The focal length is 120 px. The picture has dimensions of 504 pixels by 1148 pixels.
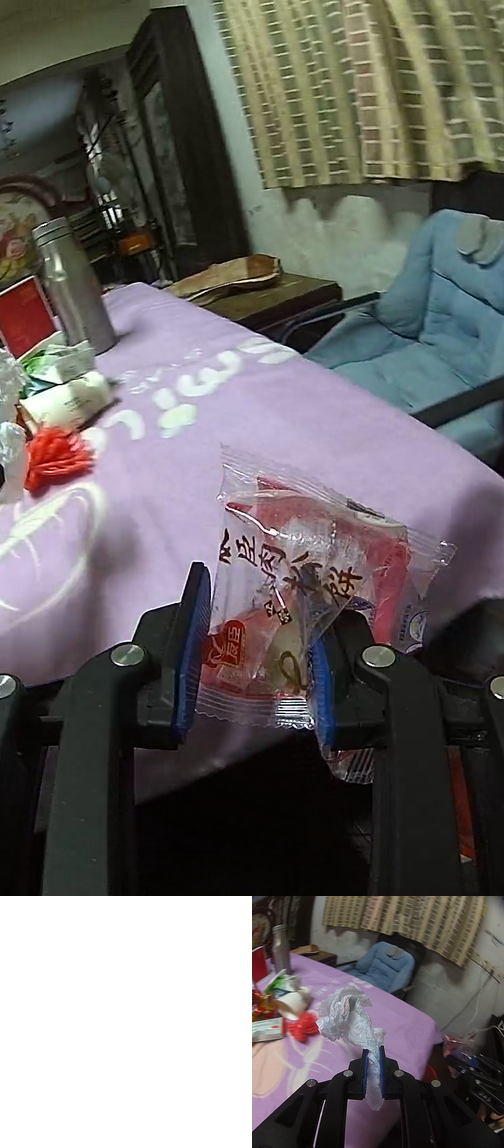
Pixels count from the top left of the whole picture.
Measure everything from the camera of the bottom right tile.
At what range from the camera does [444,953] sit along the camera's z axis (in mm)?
573

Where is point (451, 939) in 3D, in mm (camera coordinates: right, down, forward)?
(466, -512, 501)

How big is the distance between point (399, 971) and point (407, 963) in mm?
81

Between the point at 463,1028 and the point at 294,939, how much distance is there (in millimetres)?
2383

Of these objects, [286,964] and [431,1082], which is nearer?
[431,1082]

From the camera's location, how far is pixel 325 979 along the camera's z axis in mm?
344

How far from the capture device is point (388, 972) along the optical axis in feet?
2.632

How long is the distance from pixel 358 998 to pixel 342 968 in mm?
929

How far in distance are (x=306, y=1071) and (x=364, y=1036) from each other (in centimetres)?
14.3

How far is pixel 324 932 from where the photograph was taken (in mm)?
1081

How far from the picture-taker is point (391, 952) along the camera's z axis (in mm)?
707

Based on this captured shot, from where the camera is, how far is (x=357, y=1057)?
8.15 inches

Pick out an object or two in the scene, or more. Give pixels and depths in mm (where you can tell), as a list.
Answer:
- red net (304,1027)
- crumpled bag (352,1016): 108 mm
- cup (293,1005): 207 mm
- purple cloth (338,981): 343 mm
- box (264,1031)

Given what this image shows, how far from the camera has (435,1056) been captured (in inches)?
44.68

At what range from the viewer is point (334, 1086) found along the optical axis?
0.060 meters

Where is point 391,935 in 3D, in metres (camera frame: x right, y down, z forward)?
(0.104, -0.633, 0.703)

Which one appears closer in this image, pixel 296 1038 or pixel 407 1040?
pixel 296 1038

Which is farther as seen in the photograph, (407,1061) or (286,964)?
(286,964)
